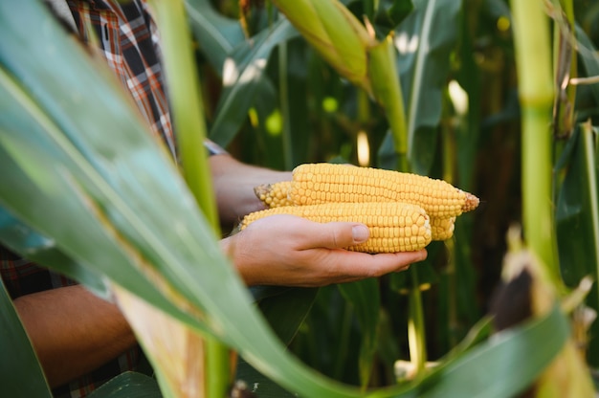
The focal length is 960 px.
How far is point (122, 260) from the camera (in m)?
0.553
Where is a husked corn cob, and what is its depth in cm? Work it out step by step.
Pixel: (378, 187)
Endpoints: (294, 178), (477, 199)
Apparent span = sqrt((477 - 294)**2 + (199 - 178)**2) = 184 px
Actual span ~ 16.5 cm
Distance from the camera = focal length * actual span / apparent span = 960 * 16.5 / 184 = 86.1 cm
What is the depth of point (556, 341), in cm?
55.1
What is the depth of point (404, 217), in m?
0.808
